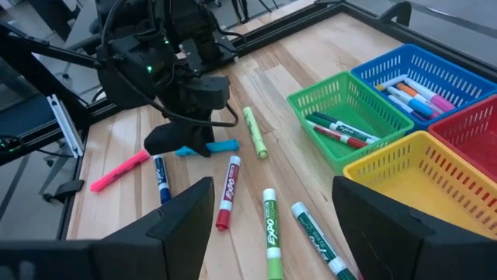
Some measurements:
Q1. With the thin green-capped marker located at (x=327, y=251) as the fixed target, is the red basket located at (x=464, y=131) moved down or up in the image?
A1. down

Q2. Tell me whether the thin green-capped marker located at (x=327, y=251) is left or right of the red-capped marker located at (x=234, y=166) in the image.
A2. right

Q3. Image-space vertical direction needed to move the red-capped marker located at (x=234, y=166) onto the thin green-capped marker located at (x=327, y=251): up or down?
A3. down

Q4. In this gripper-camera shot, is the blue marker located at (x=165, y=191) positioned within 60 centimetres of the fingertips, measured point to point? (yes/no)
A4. yes

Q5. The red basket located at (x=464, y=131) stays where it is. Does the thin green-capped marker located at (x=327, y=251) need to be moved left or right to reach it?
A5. right

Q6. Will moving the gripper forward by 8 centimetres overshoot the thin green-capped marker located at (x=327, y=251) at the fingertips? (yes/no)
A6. no

